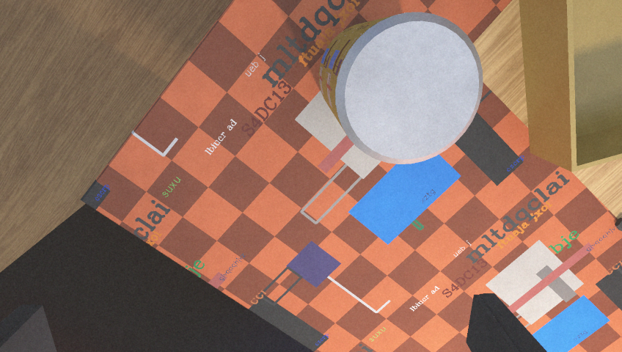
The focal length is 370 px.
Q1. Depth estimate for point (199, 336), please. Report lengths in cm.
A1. 38.8 cm

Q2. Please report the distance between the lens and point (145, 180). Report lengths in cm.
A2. 30.0 cm

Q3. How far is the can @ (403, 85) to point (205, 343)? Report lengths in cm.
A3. 34.1 cm

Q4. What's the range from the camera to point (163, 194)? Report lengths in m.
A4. 0.305 m

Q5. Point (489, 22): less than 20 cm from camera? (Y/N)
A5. N

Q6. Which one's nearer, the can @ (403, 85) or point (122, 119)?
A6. the can @ (403, 85)

